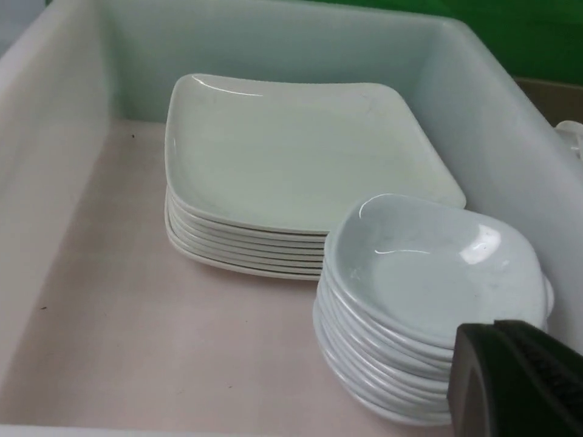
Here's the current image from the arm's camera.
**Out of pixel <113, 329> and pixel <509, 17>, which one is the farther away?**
In terms of distance to the camera, between pixel <113, 329> and pixel <509, 17> the larger belongs to pixel <509, 17>.

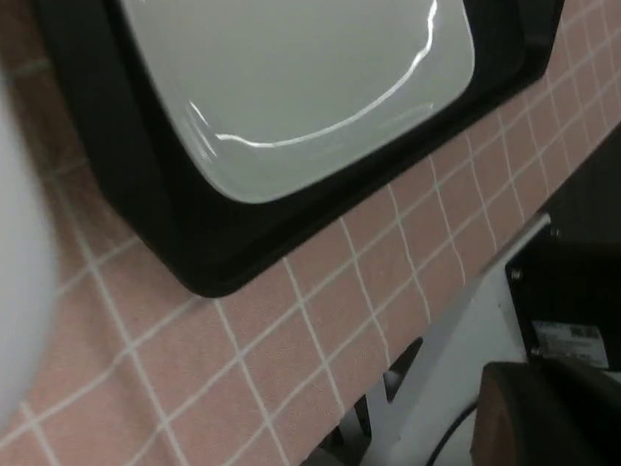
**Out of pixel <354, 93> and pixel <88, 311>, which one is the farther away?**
In terms of distance to the camera, between pixel <354, 93> and pixel <88, 311> the larger belongs to pixel <354, 93>.

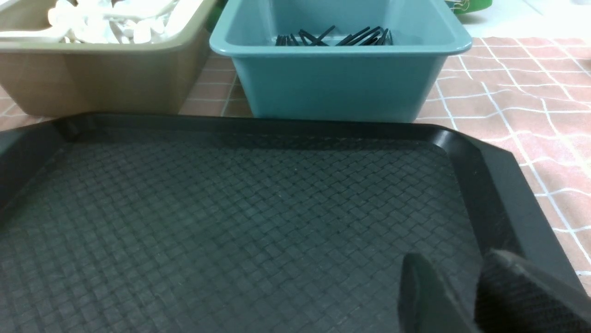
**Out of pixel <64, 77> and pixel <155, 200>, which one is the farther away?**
In terms of distance to the camera, between pixel <64, 77> and pixel <155, 200> the larger belongs to pixel <64, 77>.

